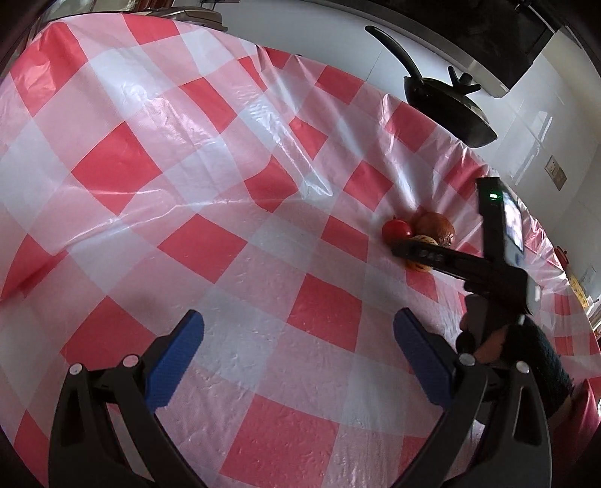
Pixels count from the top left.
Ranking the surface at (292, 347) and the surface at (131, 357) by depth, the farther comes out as the surface at (292, 347).
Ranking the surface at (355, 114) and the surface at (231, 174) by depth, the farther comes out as the surface at (355, 114).
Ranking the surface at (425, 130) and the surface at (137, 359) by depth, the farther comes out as the surface at (425, 130).
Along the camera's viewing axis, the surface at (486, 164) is 23.3 cm out.
